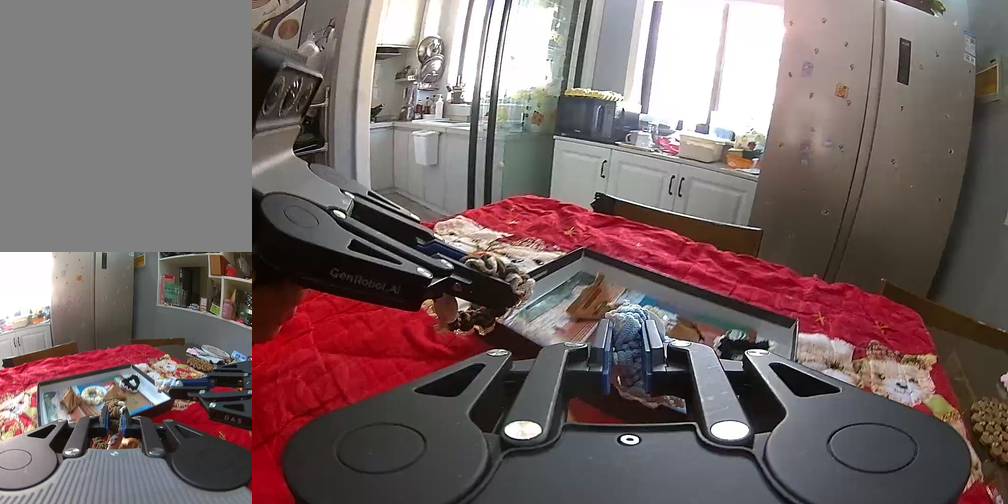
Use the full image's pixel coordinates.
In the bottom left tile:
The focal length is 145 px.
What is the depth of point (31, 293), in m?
1.592
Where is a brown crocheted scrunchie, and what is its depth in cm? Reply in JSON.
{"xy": [114, 407], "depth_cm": 14.5}
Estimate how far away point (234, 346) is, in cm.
70.0
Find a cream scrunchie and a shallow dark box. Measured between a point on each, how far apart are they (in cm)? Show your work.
Cream scrunchie: at (93, 395), depth: about 37.8 cm
Shallow dark box: at (85, 376), depth: about 44.2 cm
Gap across the image: about 6.1 cm
Depth gap = 44.2 - 37.8 = 6.4 cm
Distance = sqrt(gap across the image^2 + depth gap^2) = sqrt(6.1^2 + 6.4^2) = 8.8 cm
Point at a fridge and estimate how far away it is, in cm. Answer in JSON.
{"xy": [93, 298], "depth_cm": 131.4}
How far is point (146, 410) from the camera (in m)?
0.300
